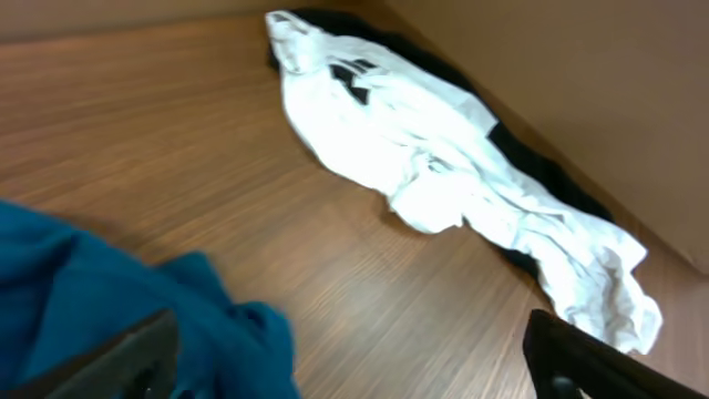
Is the gripper going to be short of the blue garment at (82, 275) even after moving 14cm in the direction it points?
A) No
B) Yes
A

Looking at this frame, should the TCP go left to align with the blue garment?
A) No
B) Yes
B

